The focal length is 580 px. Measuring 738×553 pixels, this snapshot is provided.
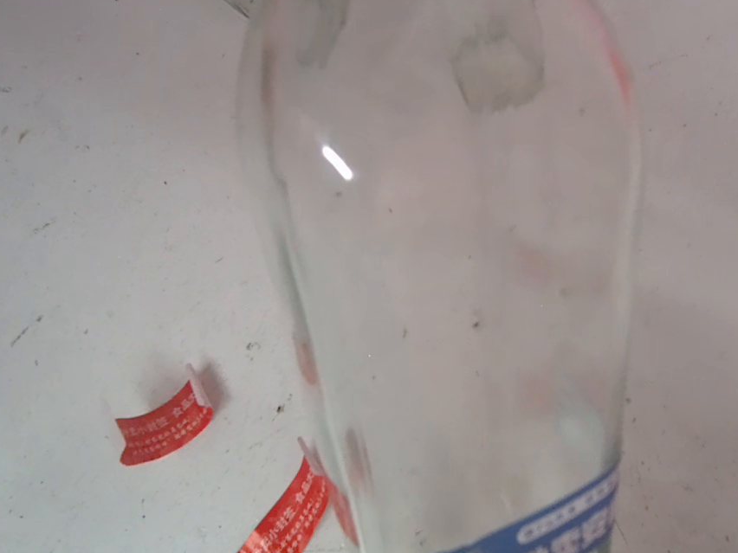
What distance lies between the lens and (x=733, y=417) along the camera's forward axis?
220mm

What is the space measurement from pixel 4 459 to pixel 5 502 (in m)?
0.017

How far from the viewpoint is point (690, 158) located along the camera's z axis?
267mm

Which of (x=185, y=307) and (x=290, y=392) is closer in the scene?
(x=290, y=392)

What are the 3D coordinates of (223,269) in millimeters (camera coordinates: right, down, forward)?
(-68, -2, 287)

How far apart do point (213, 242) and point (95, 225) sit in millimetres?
64

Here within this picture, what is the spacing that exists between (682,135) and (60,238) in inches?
12.27

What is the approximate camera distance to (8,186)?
0.329 m

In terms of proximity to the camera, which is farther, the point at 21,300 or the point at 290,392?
the point at 21,300

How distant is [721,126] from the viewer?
0.889 ft

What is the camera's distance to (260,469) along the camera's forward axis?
0.246 metres

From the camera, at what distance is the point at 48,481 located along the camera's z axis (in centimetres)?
26.1

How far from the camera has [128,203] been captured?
0.311 m

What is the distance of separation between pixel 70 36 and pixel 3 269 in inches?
5.52

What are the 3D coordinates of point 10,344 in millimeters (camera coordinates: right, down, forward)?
(-167, 31, 291)

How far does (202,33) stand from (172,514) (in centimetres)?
24.5

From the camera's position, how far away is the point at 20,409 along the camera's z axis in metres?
0.277

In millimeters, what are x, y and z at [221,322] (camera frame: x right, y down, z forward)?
(-67, 20, 276)

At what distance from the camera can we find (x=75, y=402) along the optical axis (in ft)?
0.896

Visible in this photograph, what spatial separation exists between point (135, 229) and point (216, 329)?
0.231 feet
